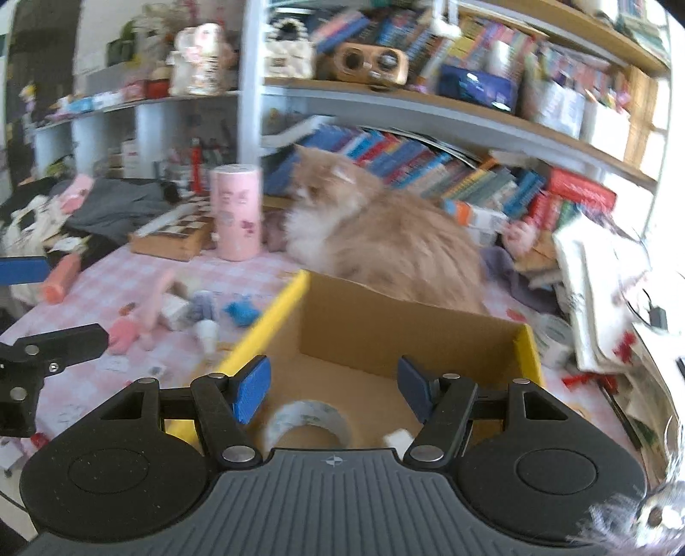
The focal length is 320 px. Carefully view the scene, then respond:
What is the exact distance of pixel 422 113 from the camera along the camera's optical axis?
703 mm

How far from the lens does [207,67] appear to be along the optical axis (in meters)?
0.549

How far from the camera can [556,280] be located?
482 mm

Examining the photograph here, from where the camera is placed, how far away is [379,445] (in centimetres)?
28.2

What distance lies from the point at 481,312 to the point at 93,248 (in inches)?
28.26

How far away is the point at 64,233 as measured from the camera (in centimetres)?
57.4

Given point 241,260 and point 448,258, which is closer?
point 448,258

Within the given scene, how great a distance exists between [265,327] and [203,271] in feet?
1.054

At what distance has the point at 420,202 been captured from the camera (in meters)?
0.509

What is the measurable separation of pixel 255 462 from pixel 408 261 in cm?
38.3

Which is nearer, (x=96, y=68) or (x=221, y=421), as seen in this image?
(x=221, y=421)

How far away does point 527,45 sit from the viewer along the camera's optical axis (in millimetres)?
429

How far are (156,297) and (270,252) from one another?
0.260 meters

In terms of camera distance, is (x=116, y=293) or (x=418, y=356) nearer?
(x=418, y=356)

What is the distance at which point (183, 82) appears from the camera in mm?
533

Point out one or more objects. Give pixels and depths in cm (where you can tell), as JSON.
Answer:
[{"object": "glue bottle", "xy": [207, 335], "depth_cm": 35.5}, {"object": "tape roll", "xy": [306, 421], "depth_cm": 29.1}, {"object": "white charger plug", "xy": [396, 439]}, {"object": "ginger cat", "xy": [385, 244], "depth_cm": 43.2}, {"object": "pink plush toy", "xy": [123, 335], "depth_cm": 35.2}, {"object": "yellow cardboard box", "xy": [529, 347], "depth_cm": 24.7}]

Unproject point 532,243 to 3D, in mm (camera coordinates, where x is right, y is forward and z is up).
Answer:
(428, 583, 88)

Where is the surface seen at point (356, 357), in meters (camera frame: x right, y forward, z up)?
(0.029, 0.356, -0.081)
